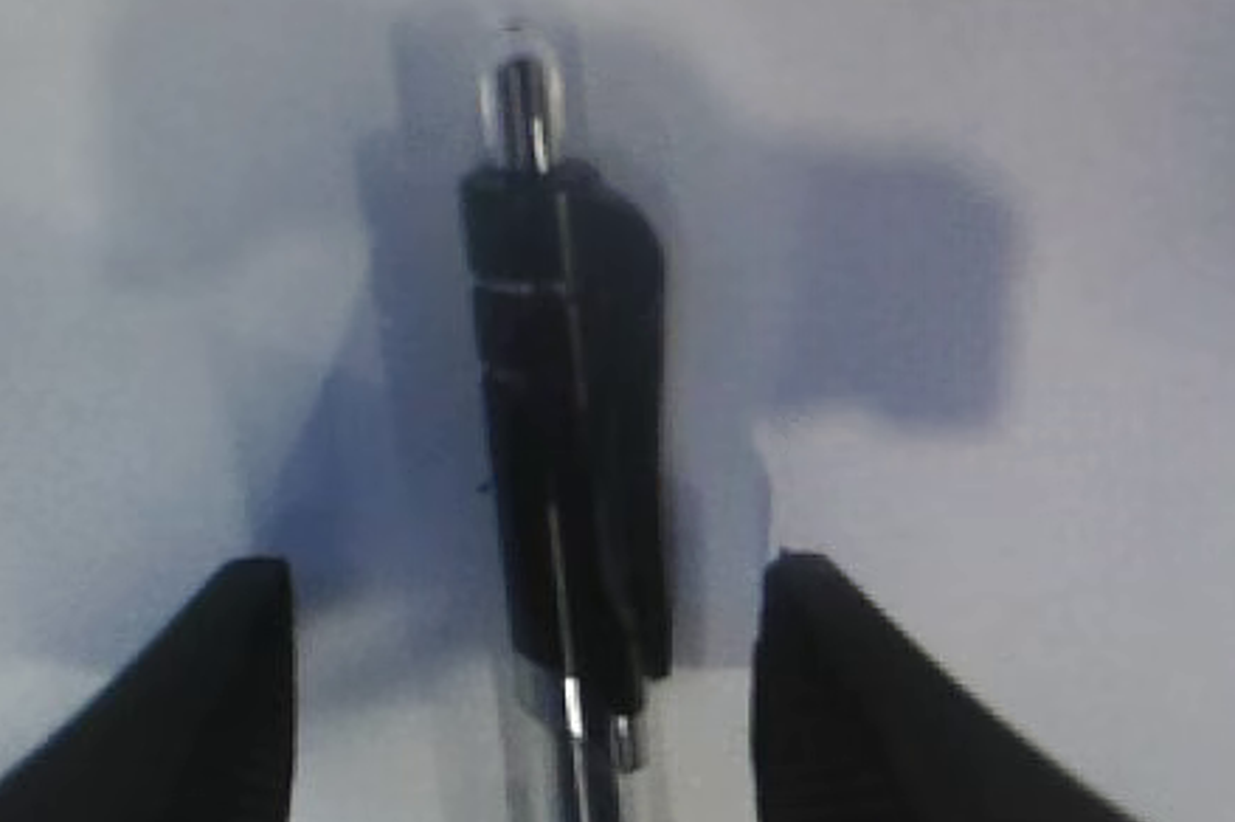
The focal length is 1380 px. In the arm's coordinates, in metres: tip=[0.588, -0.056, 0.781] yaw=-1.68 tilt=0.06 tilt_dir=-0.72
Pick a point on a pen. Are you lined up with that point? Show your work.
Pen: at (564, 260)
Where the gripper would land: (525, 654)
Offset right in the picture ≈ 0.002 m
Offset up in the picture ≈ 0.035 m
Picture right, in the arm's axes = (cos(yaw), sin(yaw)) = (cos(-1.68), sin(-1.68)) = (-0.109, -0.994)
Picture up, in the arm's axes = (-sin(yaw), cos(yaw)) = (0.994, -0.109)
Move = offset right * picture right + offset up * picture up = 0.002 * (-0.109, -0.994) + 0.035 * (0.994, -0.109) = (0.035, -0.006) m
New position = tip + move = (0.588, -0.056) + (0.035, -0.006) = (0.623, -0.062) m
Length of the move = sqrt(0.035^2 + (-0.006)^2) = 0.036 m
Lined up (within 0.02 m)? 0.036 >= 0.02, so no
